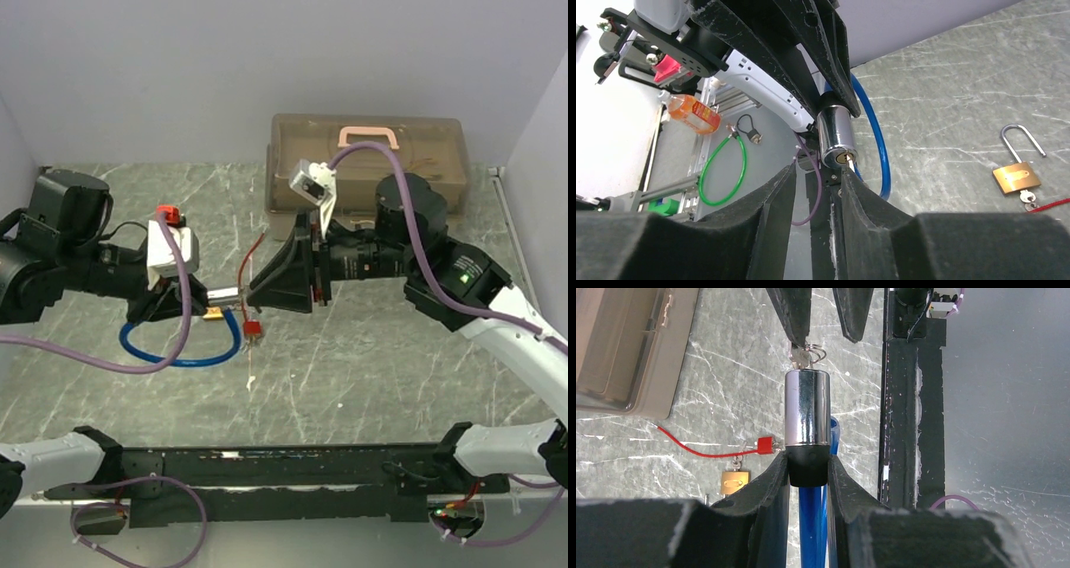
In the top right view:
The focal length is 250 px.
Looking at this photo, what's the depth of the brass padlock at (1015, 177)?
Roughly 43.6 cm.

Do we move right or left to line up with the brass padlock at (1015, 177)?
Right.

